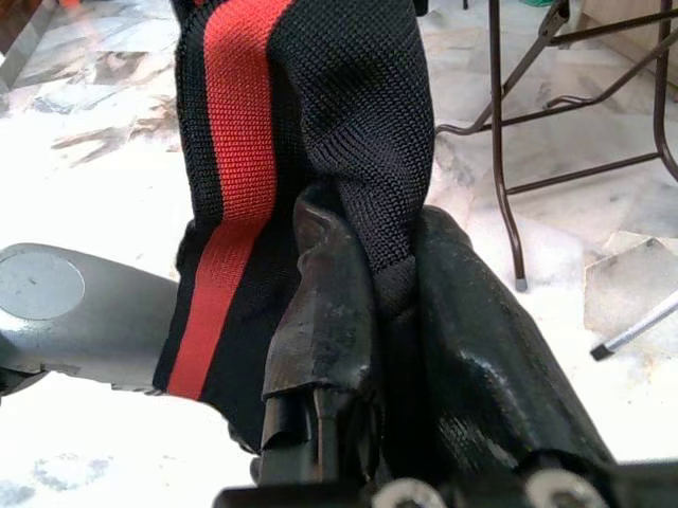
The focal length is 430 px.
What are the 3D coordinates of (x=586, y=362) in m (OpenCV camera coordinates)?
(0.483, 0.225, 0.835)

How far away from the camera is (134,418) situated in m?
0.86

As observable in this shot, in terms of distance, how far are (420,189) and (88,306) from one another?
23.3 cm

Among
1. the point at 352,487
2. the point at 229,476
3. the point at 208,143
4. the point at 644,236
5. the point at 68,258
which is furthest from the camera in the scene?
the point at 644,236

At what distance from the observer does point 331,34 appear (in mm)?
70

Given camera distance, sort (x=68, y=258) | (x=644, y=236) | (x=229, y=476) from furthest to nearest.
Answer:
(x=644, y=236), (x=229, y=476), (x=68, y=258)

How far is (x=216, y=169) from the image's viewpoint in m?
0.10

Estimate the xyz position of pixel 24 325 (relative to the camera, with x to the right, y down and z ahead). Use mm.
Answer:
(-163, 40, 221)

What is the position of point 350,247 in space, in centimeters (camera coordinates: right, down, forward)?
(0.2, 0.0, 7.2)

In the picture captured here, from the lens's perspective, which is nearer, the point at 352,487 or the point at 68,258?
the point at 352,487

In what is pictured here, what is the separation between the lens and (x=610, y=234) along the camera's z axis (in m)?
1.03

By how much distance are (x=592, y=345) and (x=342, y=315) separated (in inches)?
37.73

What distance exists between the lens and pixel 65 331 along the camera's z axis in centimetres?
23.3

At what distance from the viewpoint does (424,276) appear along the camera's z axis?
6.6 centimetres

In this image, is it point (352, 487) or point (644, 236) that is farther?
point (644, 236)

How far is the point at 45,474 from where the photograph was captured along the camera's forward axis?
81.4 centimetres

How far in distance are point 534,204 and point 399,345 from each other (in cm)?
119.7

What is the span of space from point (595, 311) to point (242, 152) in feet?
3.25

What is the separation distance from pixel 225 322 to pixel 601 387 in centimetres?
89.2

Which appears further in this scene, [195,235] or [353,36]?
[195,235]

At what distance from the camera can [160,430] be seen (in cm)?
84.3

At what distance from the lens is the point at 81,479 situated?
80.2 centimetres
